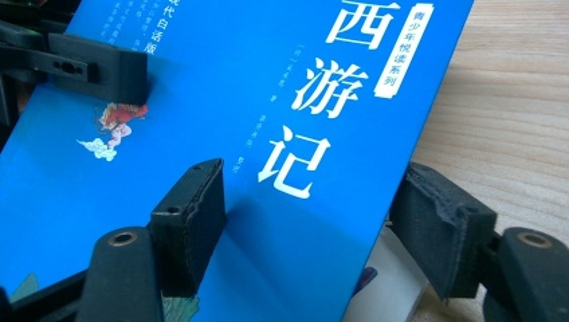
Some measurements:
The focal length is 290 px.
Operator: Can you tell me which is farther away, the blue cover at pixel (x=269, y=134) or the spot at (x=454, y=242)?
Robot: Looks like the blue cover at pixel (x=269, y=134).
Operator: Determine the distance from the blue cover at pixel (x=269, y=134) to the spot at (x=416, y=109). Round it.
Robot: Roughly 2 inches.
Operator: Kindly provide the distance between the spot at (x=401, y=295) and the spot at (x=243, y=120). Round it.
Robot: About 3 inches, straight-line.
Operator: Range to the spot at (x=401, y=295)? Round it.
Robot: Its depth is about 4 inches.
Operator: How far away does the spot at (x=416, y=109) sit from the point where this was shot? Round it.
Robot: 3 inches or so.
Operator: Looking at this photo, is the spot at (x=243, y=120) or the spot at (x=459, y=14) farther from where the picture was taken?
Robot: I'd go with the spot at (x=243, y=120).
